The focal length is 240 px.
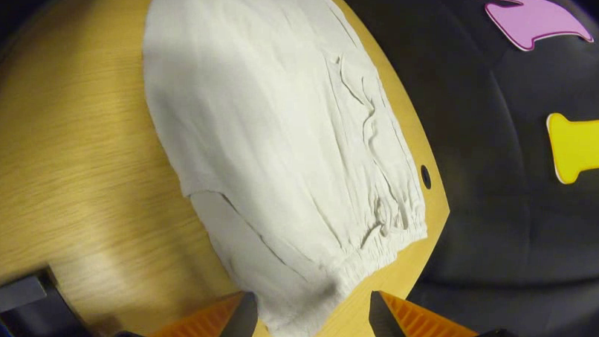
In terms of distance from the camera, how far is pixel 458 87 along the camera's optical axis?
436 mm

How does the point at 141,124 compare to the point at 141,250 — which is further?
the point at 141,124

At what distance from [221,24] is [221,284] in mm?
264

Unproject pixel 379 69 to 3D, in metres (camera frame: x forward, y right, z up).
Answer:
(0.471, 0.173, 0.255)

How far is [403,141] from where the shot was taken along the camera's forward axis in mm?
382

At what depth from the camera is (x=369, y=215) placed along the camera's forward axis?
0.24m

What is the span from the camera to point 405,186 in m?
0.32

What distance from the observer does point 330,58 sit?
0.993 ft

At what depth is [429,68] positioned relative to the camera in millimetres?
480

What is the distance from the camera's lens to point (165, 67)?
0.14 meters

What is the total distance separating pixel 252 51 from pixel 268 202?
16.9 centimetres

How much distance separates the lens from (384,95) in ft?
1.31

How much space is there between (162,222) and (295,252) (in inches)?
3.67

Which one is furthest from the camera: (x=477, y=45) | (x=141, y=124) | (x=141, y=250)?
(x=477, y=45)

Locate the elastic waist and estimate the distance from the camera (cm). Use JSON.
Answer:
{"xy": [379, 241], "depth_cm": 23.0}

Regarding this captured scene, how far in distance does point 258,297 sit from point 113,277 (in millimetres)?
93

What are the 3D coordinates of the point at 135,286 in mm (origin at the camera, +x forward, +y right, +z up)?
(93, -92, -70)

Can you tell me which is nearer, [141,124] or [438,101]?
[141,124]
